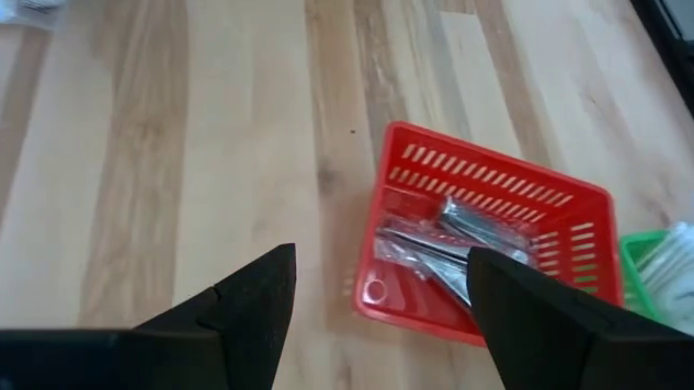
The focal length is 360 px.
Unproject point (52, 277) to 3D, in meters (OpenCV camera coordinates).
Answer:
(-0.159, 0.045, 0.190)

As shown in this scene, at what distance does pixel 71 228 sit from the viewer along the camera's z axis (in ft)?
0.662

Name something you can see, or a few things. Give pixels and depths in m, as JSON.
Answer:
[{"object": "red basket", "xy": [419, 291], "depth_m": 0.228}]

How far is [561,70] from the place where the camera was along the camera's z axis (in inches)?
13.89

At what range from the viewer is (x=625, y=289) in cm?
20.7

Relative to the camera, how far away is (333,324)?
21.3cm

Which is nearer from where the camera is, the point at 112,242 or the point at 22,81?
the point at 112,242

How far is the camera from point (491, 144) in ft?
0.968

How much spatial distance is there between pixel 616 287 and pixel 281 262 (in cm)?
20.6

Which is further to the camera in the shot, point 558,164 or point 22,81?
point 558,164

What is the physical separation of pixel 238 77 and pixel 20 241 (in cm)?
16.7

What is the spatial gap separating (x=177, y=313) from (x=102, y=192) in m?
0.191

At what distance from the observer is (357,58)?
0.299 m

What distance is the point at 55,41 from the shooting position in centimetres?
24.4

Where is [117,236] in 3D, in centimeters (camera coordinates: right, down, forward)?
(-13.3, 2.4, 20.6)

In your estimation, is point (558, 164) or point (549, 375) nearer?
point (549, 375)

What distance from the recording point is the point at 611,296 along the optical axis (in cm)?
20.1

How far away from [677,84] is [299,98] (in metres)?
0.415
